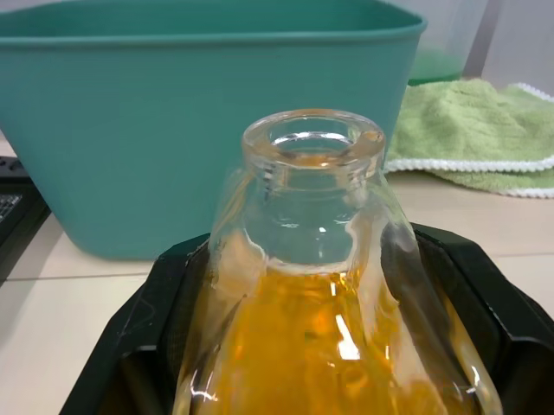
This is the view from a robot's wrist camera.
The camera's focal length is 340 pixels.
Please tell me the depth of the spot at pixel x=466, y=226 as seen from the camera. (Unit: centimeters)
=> around 27.2 cm
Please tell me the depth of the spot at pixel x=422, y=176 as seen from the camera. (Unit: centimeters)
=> around 33.2 cm
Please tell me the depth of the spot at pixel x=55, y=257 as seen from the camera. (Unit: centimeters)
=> around 25.1 cm
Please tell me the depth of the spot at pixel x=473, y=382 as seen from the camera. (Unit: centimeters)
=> around 6.3 cm
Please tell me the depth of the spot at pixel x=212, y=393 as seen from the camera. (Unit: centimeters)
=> around 6.3 cm
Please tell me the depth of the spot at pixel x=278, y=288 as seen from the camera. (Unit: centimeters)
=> around 7.9 cm
